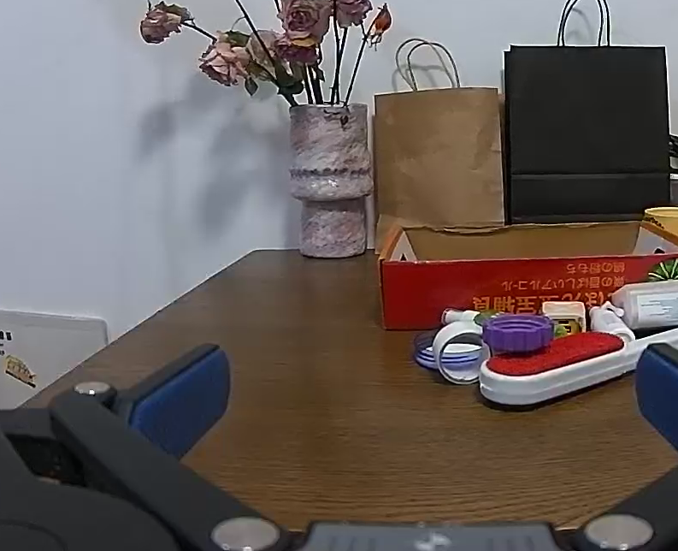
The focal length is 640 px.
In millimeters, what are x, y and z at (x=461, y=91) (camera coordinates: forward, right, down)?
(979, 193, -293)

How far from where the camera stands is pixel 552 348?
0.462 m

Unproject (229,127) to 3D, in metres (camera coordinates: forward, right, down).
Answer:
(1.119, -0.201, -0.261)

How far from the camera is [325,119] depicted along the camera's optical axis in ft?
3.134

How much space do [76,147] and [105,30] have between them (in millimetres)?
236

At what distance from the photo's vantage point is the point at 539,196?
3.062ft

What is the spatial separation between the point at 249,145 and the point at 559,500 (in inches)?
36.10

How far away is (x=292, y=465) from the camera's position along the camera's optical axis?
39.0cm

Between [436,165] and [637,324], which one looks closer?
[637,324]

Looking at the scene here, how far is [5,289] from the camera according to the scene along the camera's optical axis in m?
1.291

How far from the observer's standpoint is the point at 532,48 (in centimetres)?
89.8

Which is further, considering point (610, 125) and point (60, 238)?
point (60, 238)

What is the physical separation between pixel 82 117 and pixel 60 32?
186 millimetres

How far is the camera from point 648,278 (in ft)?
1.895

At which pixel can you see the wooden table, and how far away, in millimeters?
(285, 417), 456 millimeters

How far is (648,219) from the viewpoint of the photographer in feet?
2.691

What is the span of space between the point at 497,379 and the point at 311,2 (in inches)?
24.78

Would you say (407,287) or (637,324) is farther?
(407,287)
